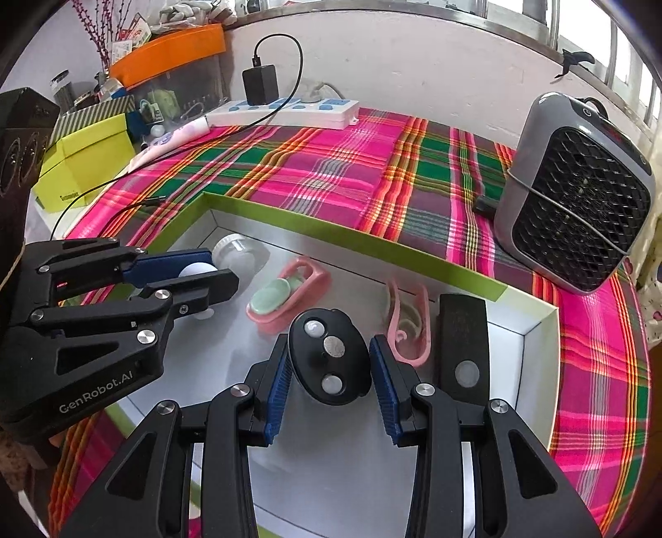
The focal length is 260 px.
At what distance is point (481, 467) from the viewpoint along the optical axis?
0.050m

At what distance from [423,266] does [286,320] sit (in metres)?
0.077

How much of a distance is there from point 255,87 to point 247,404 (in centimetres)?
40.9

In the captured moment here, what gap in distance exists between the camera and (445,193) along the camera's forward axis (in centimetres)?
20.7

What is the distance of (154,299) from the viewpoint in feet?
0.288

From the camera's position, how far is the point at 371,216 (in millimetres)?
187

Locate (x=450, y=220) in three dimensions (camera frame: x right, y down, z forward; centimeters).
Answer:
(9.7, -4.6, 18.3)

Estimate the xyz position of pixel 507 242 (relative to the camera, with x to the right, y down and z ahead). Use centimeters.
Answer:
(12.9, -2.5, 15.0)

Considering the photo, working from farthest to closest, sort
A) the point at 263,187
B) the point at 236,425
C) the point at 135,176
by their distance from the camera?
the point at 135,176, the point at 263,187, the point at 236,425

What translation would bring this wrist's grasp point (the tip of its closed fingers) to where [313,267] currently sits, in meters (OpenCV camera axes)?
(-0.009, -0.042, 0.004)

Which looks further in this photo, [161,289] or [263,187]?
[263,187]

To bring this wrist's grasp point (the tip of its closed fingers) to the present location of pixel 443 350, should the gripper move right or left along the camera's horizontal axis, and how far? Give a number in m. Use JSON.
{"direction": "right", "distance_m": 0.051}

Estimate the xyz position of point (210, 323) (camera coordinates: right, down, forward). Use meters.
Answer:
(-0.070, 0.027, 0.139)

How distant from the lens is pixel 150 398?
110mm

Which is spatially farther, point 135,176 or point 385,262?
point 135,176

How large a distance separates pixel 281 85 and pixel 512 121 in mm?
461

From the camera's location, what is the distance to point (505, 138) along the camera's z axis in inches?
12.90

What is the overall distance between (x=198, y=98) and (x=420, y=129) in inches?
17.78

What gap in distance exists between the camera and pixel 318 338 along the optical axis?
10.6 cm

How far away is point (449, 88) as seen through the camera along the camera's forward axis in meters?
0.315

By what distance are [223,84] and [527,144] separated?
618 mm

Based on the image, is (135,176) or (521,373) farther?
(135,176)

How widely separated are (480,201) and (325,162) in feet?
0.508

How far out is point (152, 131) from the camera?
370 mm

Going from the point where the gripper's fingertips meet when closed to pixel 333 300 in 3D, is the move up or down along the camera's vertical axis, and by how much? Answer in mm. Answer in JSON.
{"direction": "up", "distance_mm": 24}

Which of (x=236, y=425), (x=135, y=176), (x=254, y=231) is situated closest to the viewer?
(x=236, y=425)

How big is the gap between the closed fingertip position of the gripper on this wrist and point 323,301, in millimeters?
28
